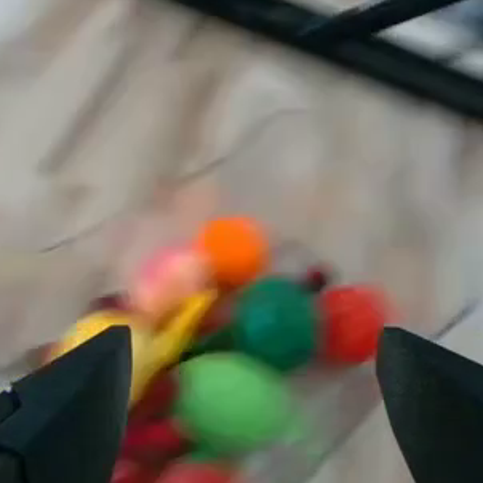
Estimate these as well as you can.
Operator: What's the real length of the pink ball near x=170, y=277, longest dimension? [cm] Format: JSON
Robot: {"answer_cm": 5.6}
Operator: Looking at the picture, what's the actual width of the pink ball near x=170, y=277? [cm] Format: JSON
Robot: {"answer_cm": 3.4}
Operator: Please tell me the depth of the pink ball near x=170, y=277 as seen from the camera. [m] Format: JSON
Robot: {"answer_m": 0.318}
